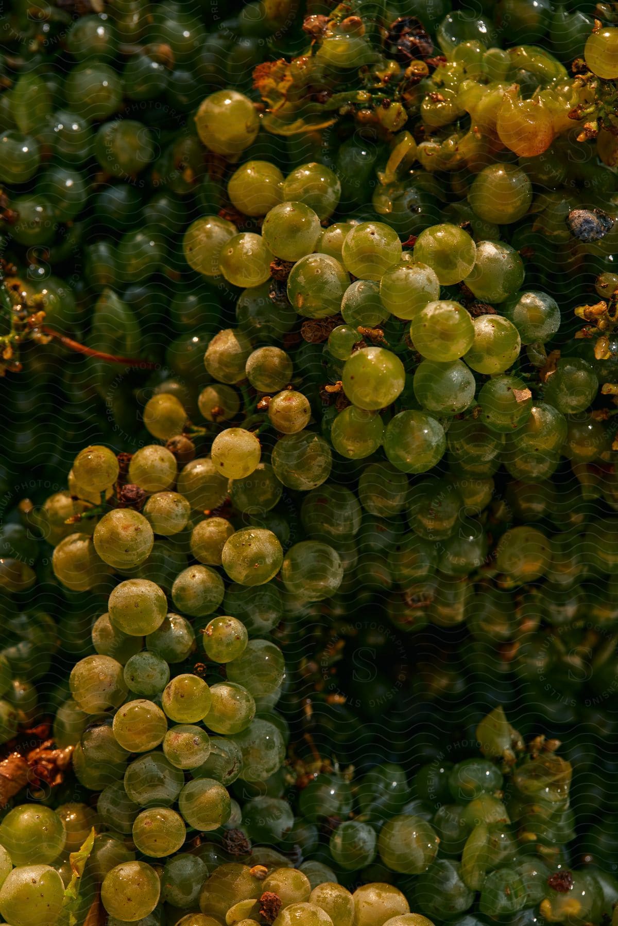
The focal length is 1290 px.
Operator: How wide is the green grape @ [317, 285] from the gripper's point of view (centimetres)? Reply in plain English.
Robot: The real width of the green grape @ [317, 285] is roughly 1.5 centimeters.
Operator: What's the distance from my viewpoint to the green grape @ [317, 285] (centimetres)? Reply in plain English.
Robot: The distance between the lens and the green grape @ [317, 285] is 28.5 centimeters.
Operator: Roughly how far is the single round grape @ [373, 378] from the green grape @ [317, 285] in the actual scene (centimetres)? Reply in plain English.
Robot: Taking depth into account, the single round grape @ [373, 378] and the green grape @ [317, 285] are 2.6 centimeters apart.
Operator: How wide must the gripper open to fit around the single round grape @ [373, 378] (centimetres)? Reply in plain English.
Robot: To grasp the single round grape @ [373, 378], the gripper must open about 1.4 centimeters.
